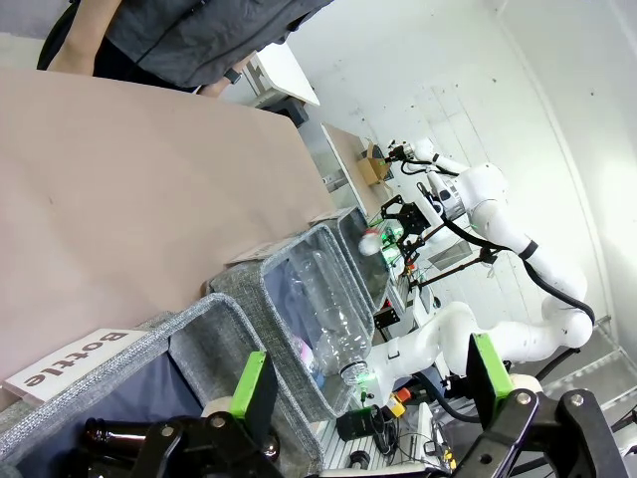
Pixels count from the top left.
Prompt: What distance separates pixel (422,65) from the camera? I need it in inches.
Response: It's 131.1 in away.

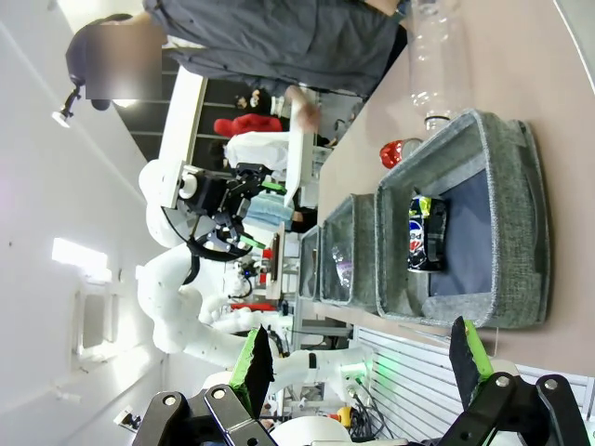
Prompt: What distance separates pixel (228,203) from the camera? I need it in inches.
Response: It's 20.1 in away.

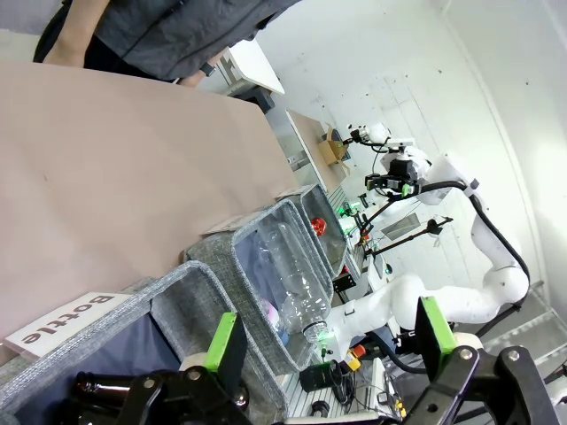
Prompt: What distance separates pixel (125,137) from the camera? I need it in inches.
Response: It's 15.9 in away.

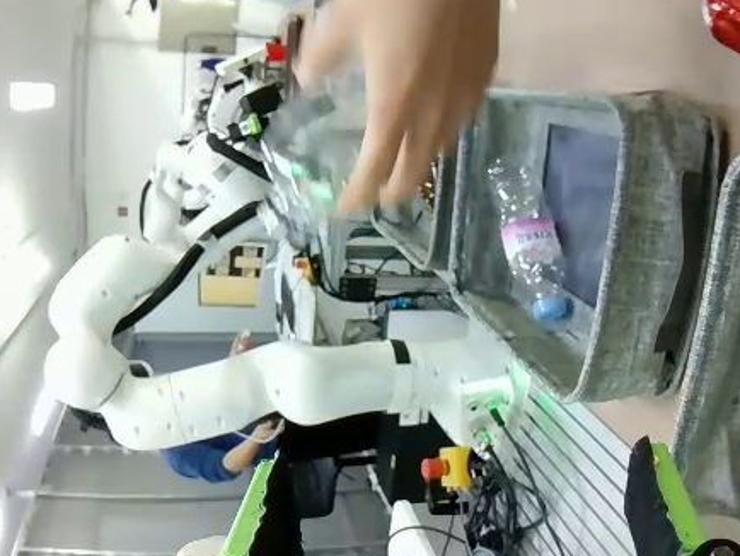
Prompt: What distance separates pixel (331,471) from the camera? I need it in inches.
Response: It's 118.5 in away.

